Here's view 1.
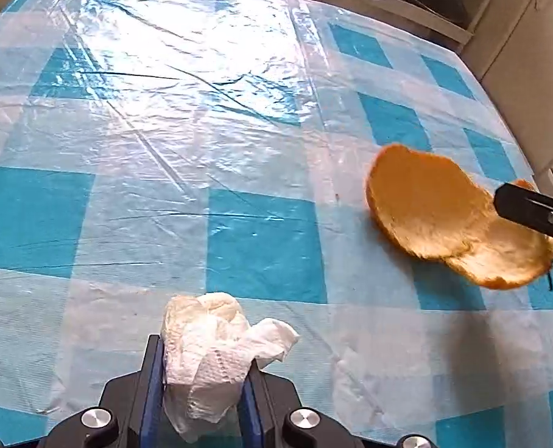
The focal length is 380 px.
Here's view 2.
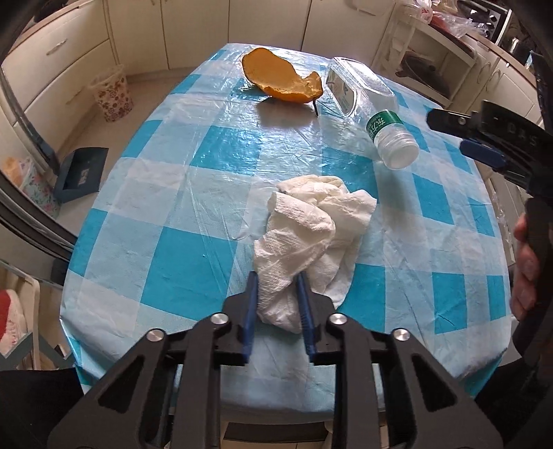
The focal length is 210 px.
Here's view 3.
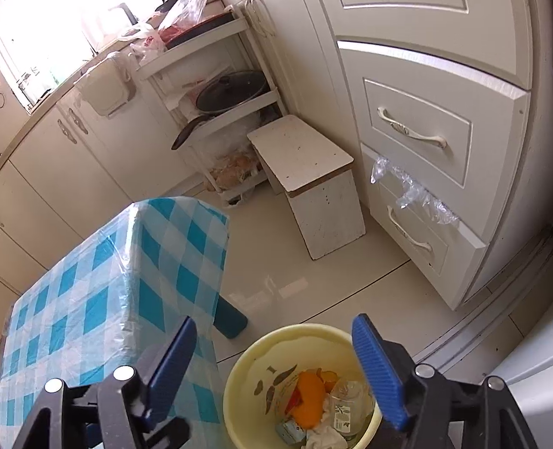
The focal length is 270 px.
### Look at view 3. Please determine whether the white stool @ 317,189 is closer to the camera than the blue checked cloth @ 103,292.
no

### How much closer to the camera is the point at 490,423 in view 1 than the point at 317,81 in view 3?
383 mm

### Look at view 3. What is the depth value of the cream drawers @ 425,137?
287 mm

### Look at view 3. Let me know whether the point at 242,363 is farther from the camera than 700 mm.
no

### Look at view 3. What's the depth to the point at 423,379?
64 mm

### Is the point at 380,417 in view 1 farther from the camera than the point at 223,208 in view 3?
no

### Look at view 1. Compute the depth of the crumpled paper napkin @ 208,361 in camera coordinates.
102 mm

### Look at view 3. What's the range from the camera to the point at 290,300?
666 mm

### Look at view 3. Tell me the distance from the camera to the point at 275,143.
705 mm

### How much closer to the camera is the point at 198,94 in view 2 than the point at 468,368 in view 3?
182 mm

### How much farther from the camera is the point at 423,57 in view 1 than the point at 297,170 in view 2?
181 mm

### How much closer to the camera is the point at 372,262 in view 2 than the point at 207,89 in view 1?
74 mm

